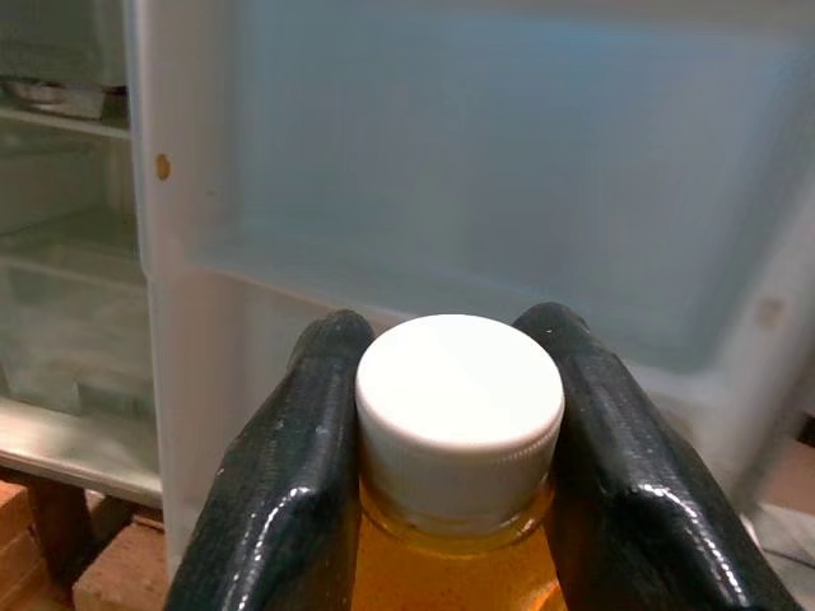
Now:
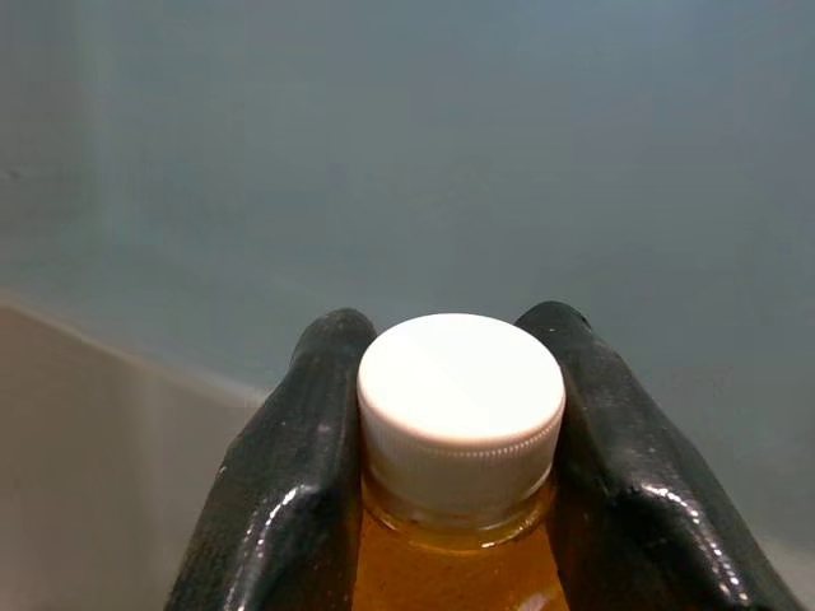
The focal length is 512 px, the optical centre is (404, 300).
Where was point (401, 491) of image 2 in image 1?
on the gripper
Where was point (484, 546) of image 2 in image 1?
moved
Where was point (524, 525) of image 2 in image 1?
on the gripper
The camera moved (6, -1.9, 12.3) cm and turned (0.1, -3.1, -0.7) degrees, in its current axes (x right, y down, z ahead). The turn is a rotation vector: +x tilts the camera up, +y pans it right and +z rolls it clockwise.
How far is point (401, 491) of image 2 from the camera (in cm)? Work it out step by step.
Same point in image 1: it moves with the camera, so can't triangulate
Depth by eye ≈ 6.3 cm
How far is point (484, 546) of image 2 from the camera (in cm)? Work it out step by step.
Same point in image 1: it moved, so can't triangulate
Depth by eye ≈ 6.5 cm
